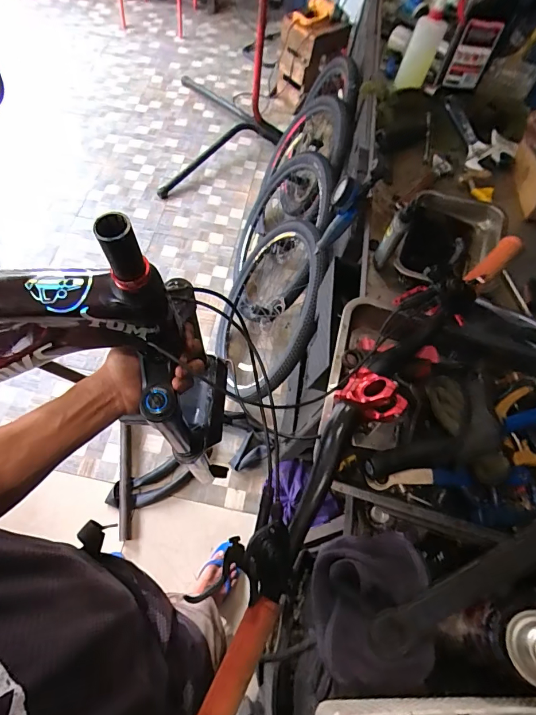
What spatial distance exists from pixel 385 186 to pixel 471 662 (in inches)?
34.04

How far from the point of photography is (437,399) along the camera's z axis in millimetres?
555

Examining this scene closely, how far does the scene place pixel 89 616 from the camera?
0.29m

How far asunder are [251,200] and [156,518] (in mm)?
1656

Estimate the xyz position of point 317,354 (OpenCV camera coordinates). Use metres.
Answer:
(0.118, -0.005, 1.021)

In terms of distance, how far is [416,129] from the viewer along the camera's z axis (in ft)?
3.28

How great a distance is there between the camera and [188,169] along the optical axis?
82.02 inches

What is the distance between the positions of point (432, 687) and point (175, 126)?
8.860ft

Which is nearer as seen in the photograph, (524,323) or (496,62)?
(524,323)

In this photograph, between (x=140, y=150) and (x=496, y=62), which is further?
(x=140, y=150)

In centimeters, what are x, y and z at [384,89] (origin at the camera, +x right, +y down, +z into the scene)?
(28.4, -67.0, 106.7)

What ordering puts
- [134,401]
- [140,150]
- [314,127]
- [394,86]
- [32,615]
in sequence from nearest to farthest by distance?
[32,615] < [134,401] < [394,86] < [314,127] < [140,150]

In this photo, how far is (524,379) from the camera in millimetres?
647

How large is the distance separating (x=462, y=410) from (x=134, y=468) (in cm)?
112.8

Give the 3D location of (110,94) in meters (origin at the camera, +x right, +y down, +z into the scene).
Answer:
(-0.927, -1.516, 2.312)

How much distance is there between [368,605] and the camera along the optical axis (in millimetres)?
475

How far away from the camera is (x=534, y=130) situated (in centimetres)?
90.6

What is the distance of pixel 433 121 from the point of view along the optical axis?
1.08 m

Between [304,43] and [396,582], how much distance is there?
8.567 ft

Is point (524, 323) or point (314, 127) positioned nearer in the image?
point (524, 323)

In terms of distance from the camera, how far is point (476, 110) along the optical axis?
1214mm

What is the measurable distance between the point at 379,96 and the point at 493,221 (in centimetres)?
47.0

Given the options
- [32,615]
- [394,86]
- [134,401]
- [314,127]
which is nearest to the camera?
[32,615]
